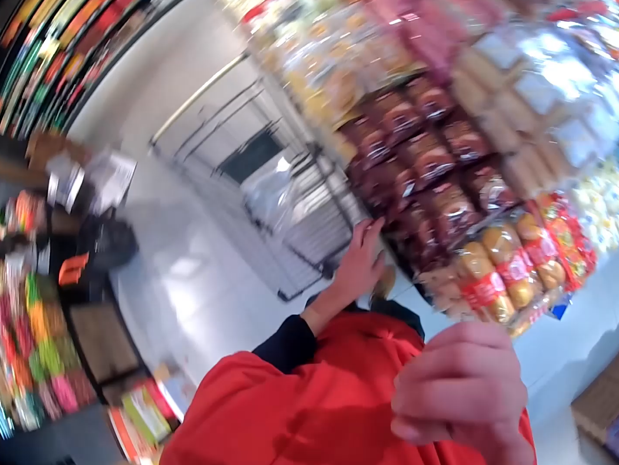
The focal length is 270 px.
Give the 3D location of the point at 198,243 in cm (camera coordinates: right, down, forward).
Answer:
(-87.1, 8.3, 195.7)

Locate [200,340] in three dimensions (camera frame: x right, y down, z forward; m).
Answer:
(-0.934, 0.882, 1.981)

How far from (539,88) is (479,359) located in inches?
16.31

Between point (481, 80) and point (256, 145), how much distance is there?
2.947 ft

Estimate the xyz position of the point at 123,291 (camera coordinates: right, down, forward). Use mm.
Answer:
(-1856, 558, 2110)

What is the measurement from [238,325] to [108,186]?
1916 mm

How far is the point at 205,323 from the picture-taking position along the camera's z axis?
1976 millimetres

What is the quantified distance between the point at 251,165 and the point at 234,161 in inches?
3.45

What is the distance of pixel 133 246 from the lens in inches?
83.65

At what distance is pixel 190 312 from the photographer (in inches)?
78.78

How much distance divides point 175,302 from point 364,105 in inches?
84.53

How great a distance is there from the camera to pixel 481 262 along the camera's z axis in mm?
407

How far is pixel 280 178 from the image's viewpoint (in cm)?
115.2

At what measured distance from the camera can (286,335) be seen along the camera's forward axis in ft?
1.597

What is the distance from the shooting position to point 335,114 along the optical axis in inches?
21.10

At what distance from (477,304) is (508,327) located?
92 mm

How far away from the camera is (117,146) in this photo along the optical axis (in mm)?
2062

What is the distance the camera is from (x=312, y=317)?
1.581ft
